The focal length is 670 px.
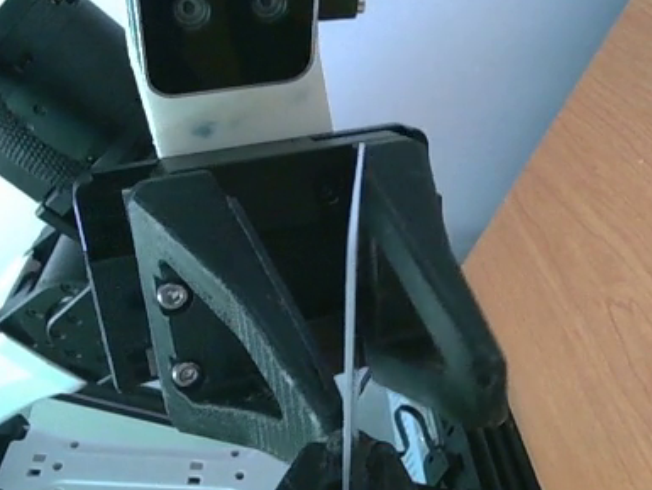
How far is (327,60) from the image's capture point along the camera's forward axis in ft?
2.030

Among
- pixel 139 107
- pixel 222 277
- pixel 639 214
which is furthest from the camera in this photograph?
pixel 639 214

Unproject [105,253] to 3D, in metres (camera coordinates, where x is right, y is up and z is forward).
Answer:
(-0.058, -0.002, 0.176)

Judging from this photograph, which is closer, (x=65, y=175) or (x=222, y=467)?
(x=65, y=175)

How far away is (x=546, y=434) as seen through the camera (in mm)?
452

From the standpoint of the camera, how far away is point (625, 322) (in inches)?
16.23

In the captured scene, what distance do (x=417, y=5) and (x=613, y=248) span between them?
0.941ft

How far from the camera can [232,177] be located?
0.165 meters

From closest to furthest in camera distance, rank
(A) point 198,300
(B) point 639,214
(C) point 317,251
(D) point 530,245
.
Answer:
(A) point 198,300
(C) point 317,251
(B) point 639,214
(D) point 530,245

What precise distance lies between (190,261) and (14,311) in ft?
0.619

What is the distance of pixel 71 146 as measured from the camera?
231 mm

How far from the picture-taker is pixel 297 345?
4.67 inches

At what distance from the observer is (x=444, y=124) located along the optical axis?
0.656 meters

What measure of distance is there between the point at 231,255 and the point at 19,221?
600mm

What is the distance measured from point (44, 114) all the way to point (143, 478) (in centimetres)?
28.4

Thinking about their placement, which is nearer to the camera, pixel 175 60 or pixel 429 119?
pixel 175 60

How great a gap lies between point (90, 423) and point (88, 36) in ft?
1.802

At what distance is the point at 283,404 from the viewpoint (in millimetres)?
122

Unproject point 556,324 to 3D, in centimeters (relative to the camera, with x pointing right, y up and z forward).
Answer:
(16.9, -5.8, 48.1)

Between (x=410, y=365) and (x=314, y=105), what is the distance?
0.246 ft

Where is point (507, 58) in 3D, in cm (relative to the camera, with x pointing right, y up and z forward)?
(17.2, 17.6, 62.1)

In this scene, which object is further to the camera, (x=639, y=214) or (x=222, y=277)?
(x=639, y=214)

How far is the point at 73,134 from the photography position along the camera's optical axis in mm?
228
